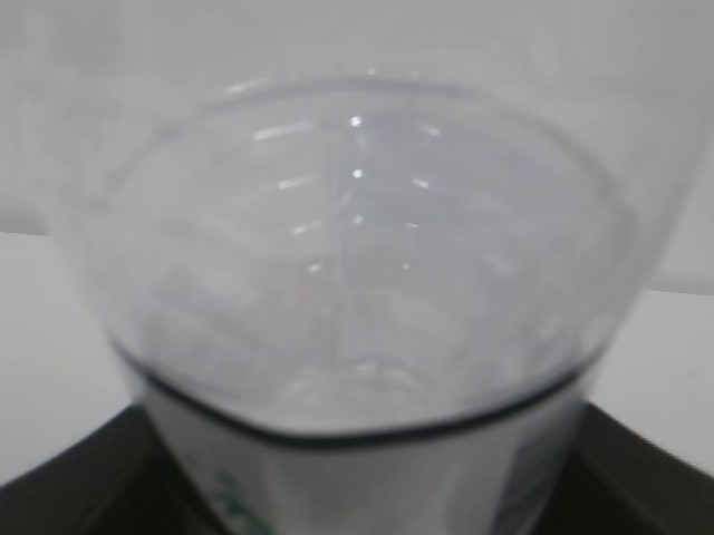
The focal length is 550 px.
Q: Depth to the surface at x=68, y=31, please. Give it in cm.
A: Approximately 32.3 cm
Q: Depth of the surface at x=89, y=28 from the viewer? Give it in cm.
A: Approximately 32.2 cm
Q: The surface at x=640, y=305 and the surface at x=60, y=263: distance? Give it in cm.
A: Approximately 39.5 cm
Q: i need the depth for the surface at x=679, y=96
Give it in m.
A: Approximately 0.322 m
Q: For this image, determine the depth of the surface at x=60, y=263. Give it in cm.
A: Approximately 37.5 cm
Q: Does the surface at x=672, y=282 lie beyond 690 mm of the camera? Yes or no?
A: No
